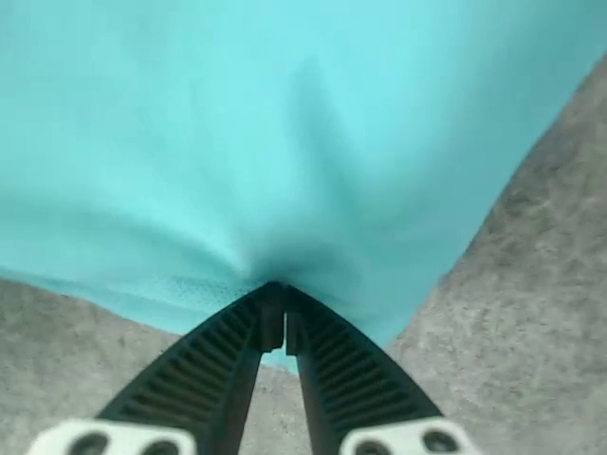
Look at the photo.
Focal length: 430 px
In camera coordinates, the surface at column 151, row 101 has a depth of 4.8 inches.
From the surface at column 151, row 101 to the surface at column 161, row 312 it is 2.6 inches.
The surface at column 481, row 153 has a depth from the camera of 4.9 inches.
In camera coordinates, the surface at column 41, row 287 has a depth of 5.9 inches.
